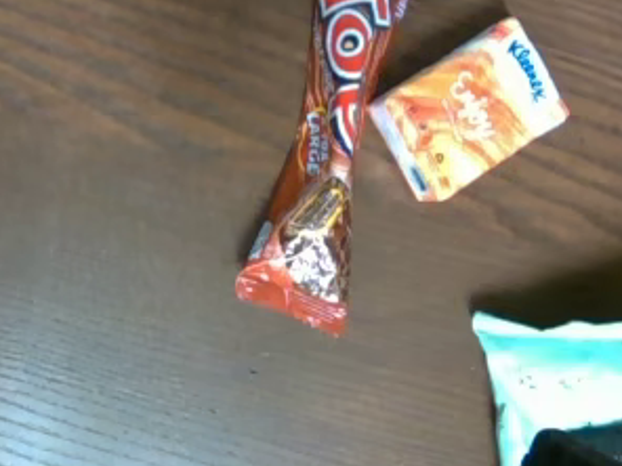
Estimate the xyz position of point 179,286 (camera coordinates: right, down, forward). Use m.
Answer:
(-0.062, 0.025, 0.317)

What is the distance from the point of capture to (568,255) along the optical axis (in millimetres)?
358

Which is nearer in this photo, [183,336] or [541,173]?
[183,336]

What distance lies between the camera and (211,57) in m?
0.32

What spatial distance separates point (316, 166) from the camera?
309mm

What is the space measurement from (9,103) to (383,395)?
22.5 centimetres

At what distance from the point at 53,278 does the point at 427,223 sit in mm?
180

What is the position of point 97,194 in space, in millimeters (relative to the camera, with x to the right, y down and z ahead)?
(-100, -18, 308)

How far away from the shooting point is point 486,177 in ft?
1.14

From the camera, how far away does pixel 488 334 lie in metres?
0.34

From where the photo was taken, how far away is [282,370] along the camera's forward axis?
1.080 ft

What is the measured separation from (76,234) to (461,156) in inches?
6.96

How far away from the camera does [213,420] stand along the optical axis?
1.058 ft

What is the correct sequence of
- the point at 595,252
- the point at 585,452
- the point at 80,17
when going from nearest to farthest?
1. the point at 585,452
2. the point at 80,17
3. the point at 595,252

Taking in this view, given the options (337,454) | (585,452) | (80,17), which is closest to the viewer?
(585,452)

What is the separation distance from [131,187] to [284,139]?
7.6 cm

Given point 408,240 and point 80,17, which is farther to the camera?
point 408,240

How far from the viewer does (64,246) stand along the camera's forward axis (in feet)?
1.00

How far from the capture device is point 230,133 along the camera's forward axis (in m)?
0.32

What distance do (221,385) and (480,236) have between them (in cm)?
14.4

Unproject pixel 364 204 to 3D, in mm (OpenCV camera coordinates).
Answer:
(24, -14, 336)

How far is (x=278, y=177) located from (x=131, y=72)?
8.5 centimetres

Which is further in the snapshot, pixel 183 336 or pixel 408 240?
pixel 408 240
